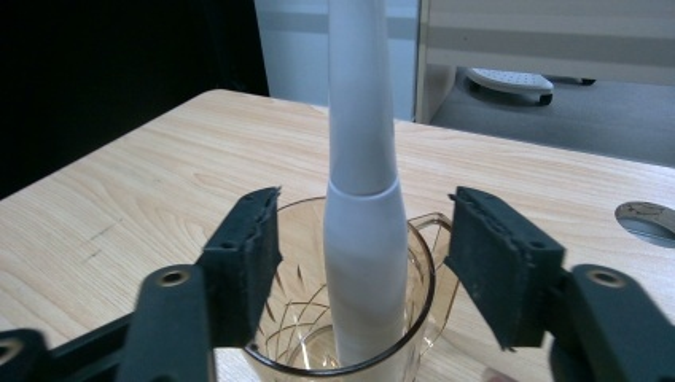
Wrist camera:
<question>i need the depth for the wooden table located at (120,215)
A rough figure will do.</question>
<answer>Looking through the camera, the wooden table located at (120,215) is about 32 centimetres away.</answer>
